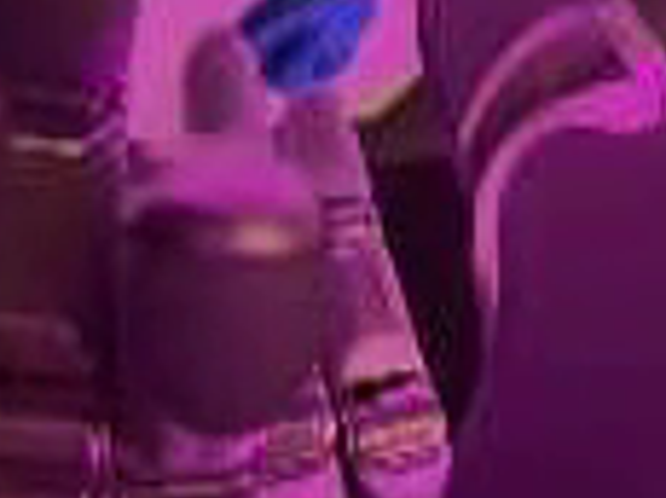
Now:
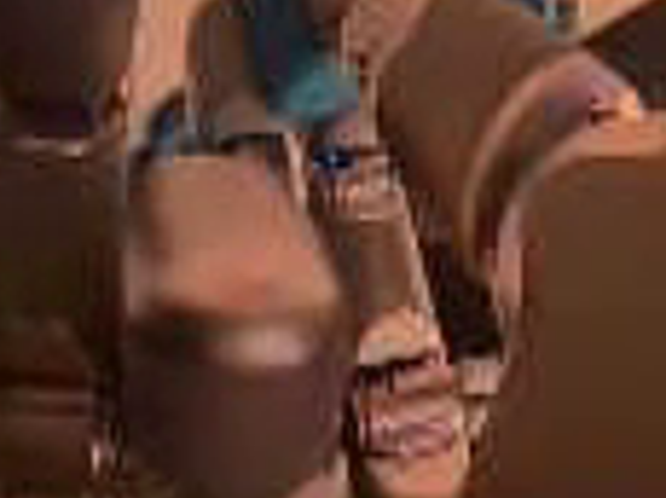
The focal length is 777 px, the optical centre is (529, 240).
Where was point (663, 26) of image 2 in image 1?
out of view
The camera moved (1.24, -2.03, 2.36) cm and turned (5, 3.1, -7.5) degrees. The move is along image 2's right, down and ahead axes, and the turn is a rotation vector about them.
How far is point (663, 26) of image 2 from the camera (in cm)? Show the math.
Same point in image 1: out of view, so can't triangulate
Estimated depth ≈ 40.0 cm
